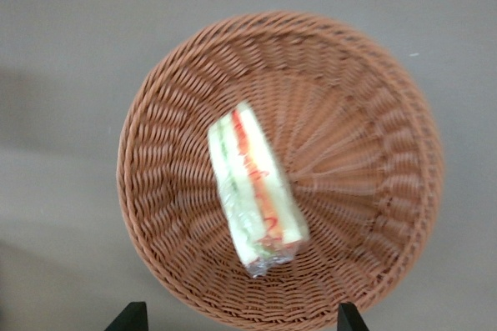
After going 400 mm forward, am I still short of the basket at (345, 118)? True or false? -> False
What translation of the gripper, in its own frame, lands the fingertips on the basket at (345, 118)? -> 3.4 in to the right, 4.3 in up, 6.7 in forward
